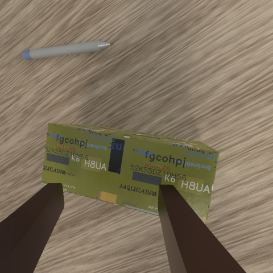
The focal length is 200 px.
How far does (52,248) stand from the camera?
24.4cm

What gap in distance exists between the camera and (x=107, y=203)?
22.7 cm

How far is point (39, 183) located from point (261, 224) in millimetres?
250

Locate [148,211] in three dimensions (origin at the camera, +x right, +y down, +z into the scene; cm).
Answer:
(0.7, 4.6, 12.2)

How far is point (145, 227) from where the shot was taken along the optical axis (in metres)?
0.218

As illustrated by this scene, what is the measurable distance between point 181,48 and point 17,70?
0.673ft

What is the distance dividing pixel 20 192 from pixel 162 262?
19.7 cm

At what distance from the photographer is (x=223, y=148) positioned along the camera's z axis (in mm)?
200

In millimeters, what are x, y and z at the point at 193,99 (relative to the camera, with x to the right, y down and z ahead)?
(58, -38, 204)

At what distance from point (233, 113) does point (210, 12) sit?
10.2 centimetres

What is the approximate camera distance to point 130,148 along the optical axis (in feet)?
0.403

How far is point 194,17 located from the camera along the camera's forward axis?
20.1cm

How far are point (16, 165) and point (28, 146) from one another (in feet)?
0.104

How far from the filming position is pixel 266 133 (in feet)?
0.629

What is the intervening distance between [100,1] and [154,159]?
0.202 meters

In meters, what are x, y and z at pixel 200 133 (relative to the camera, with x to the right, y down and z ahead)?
(0.064, -0.003, 0.204)

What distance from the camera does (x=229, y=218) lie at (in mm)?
201

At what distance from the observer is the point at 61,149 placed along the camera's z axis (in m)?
0.133
